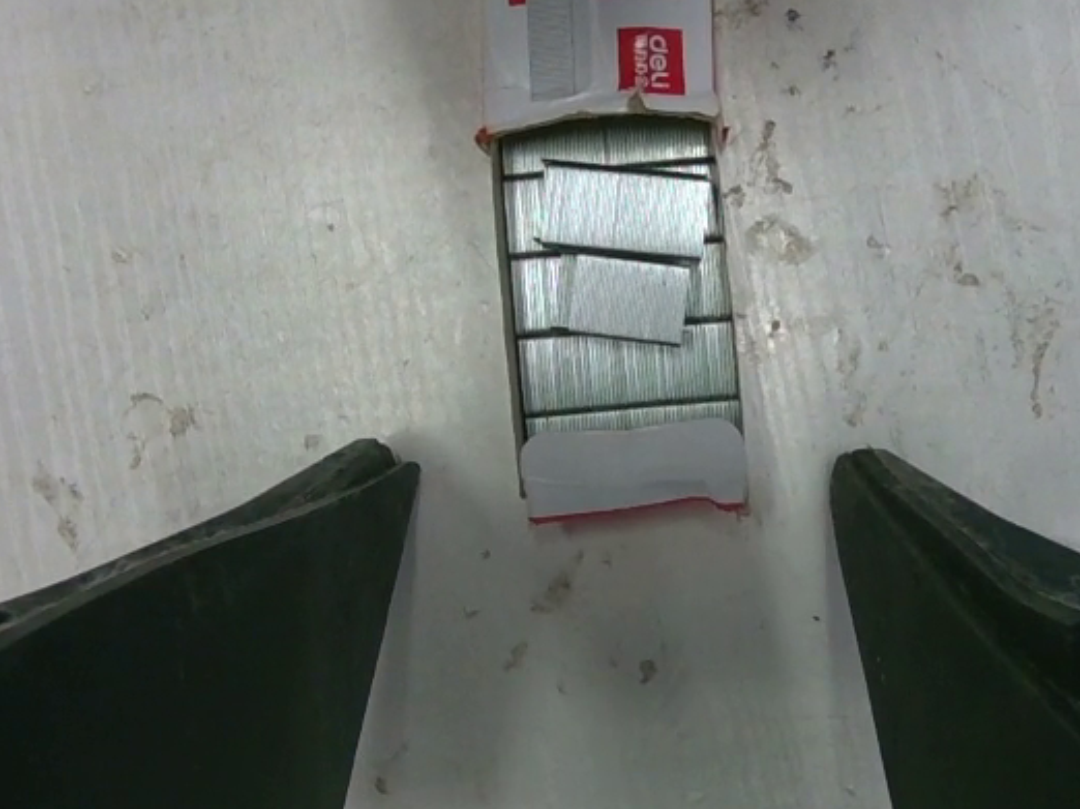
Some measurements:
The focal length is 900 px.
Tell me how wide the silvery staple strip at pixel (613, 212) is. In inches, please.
0.5 inches
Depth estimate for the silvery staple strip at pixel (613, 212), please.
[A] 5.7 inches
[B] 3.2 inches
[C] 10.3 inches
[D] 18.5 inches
A
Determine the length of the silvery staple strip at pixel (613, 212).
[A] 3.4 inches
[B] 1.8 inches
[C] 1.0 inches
C
